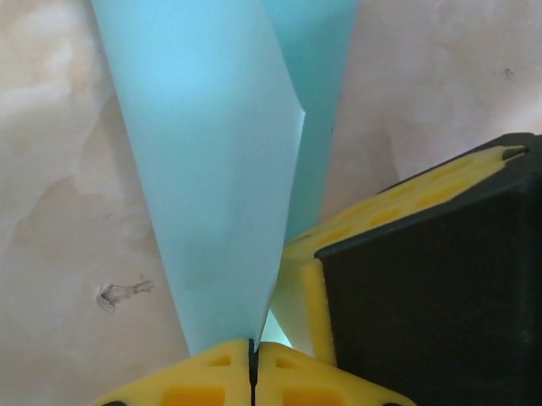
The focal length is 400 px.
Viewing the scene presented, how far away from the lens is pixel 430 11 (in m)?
0.132

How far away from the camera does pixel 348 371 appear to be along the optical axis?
74 millimetres

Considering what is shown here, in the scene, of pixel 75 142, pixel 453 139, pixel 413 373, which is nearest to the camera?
pixel 413 373

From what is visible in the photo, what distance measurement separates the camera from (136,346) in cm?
9.9

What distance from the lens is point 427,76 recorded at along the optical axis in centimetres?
13.3

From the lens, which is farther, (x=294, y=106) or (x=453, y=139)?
(x=453, y=139)

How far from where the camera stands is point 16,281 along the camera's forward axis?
0.285 ft

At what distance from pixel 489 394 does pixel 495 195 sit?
31 millimetres

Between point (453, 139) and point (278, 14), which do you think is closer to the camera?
point (278, 14)

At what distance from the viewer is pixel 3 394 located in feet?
0.285

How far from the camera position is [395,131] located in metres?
0.129

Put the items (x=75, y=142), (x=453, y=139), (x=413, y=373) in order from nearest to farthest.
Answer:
(x=413, y=373) < (x=75, y=142) < (x=453, y=139)

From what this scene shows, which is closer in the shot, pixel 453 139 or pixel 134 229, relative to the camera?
pixel 134 229

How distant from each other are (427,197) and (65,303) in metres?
0.084

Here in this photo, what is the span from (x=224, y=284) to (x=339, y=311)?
40mm

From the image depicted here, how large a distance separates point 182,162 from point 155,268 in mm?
28

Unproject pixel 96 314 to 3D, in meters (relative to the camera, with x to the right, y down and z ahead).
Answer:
(-0.043, 0.028, 0.095)

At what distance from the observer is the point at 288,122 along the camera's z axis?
0.110 metres

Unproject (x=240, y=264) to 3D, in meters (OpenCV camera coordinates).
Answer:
(-0.008, 0.016, 0.104)

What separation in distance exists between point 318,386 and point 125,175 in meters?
0.065

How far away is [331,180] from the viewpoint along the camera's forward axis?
12.0 centimetres

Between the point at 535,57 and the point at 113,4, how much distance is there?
0.491 ft

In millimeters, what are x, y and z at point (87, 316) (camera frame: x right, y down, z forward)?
(-45, 28, 94)
